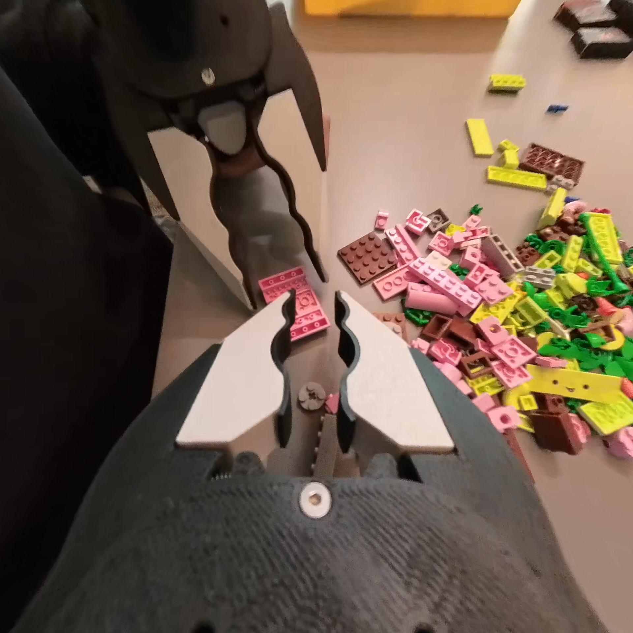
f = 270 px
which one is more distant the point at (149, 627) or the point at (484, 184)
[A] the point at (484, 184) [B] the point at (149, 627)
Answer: [A]
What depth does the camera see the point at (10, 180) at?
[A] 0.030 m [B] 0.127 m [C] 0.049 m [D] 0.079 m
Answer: [B]
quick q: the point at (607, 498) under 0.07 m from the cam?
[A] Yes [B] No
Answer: [B]
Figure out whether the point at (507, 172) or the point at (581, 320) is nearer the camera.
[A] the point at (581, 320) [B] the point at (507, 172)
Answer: [A]
